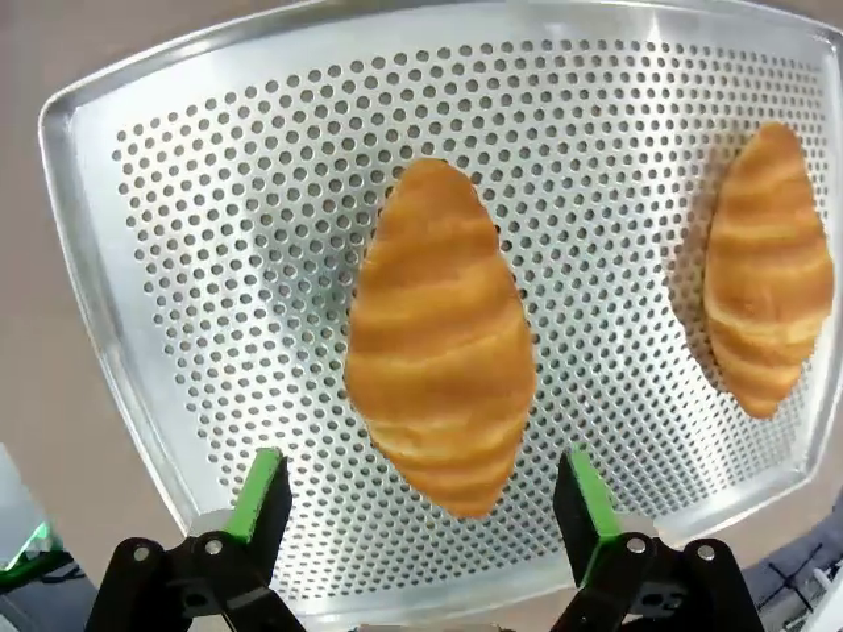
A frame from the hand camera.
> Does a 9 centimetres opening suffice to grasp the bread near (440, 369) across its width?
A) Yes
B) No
A
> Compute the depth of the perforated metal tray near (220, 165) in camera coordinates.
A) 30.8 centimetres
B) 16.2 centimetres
B
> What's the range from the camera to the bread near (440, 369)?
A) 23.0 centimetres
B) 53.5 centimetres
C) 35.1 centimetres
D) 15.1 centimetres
D
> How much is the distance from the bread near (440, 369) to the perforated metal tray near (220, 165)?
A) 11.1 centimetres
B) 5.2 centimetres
A
